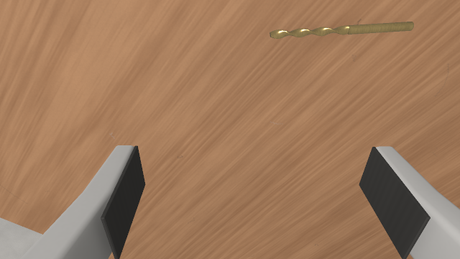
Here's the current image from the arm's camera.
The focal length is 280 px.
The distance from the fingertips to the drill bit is 77 mm.
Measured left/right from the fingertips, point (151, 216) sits 60 mm to the left.
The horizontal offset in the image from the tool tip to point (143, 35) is 46 mm to the left.
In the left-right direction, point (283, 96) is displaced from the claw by 20 mm to the right.
